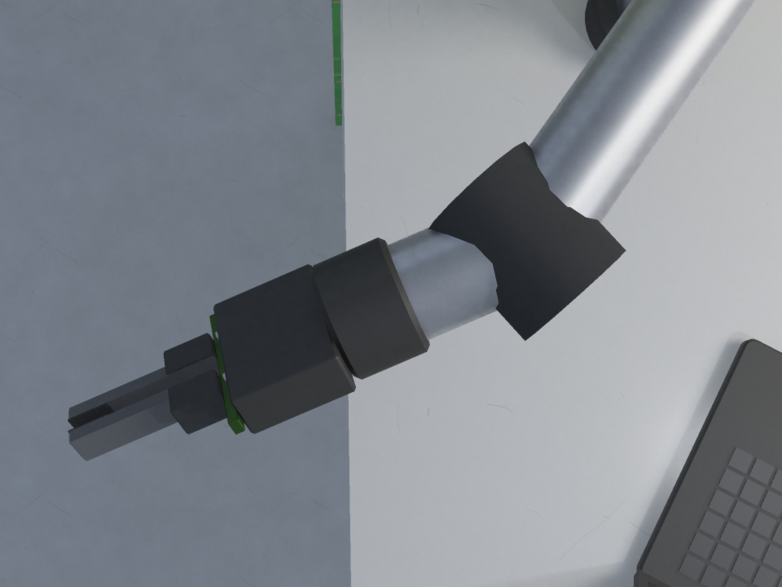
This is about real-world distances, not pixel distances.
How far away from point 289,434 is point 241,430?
1.079 metres

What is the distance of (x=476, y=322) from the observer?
2.984 ft

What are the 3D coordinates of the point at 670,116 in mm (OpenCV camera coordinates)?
(151, -95, 592)

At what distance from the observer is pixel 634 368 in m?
0.909

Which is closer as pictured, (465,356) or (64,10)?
(465,356)

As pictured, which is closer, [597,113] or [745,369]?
[597,113]

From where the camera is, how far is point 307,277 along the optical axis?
61.6cm

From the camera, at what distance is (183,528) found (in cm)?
161.8

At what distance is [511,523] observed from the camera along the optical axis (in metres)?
0.887

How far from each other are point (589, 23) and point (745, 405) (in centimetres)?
34.6

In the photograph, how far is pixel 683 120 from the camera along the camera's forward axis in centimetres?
94.2

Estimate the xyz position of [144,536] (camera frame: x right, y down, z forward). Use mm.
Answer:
(-364, 359, 1614)

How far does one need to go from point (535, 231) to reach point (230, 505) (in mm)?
1161

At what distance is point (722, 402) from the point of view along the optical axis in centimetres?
89.5

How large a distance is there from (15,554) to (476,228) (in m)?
1.264

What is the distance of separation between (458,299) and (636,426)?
1.249 ft

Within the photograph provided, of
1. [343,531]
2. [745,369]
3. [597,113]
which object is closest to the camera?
[597,113]

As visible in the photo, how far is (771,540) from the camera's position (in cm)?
88.0

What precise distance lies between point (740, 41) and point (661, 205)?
16.5 centimetres

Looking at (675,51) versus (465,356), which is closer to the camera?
(675,51)

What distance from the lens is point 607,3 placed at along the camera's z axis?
3.012 ft

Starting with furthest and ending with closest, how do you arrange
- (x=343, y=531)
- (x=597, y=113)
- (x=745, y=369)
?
(x=343, y=531), (x=745, y=369), (x=597, y=113)

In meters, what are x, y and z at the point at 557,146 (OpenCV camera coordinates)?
(0.088, -0.078, 0.580)
